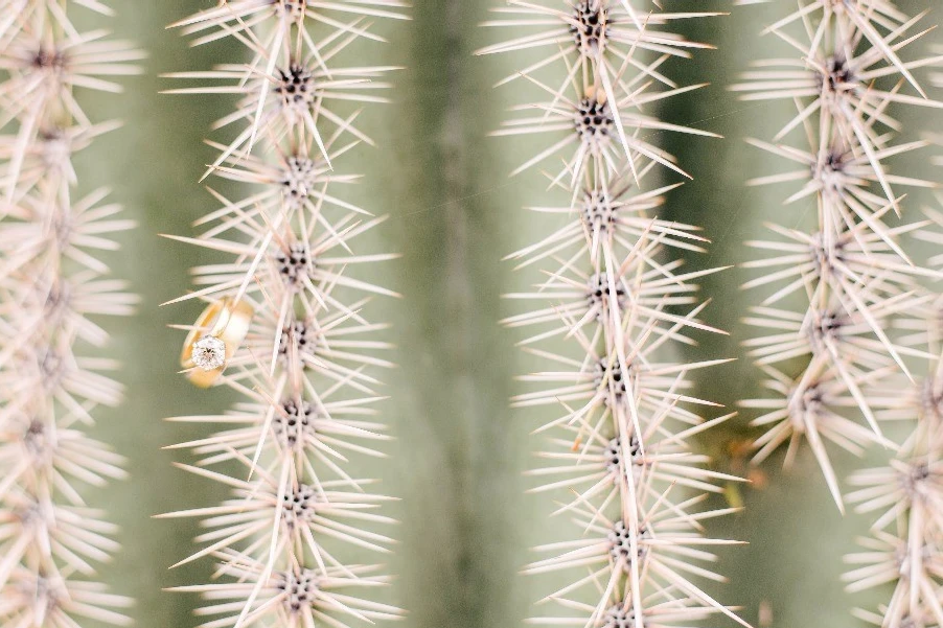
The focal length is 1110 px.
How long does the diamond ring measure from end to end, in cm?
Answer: Roughly 2.0 cm at its longest.
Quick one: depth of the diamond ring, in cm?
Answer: 22.9 cm, roughly.
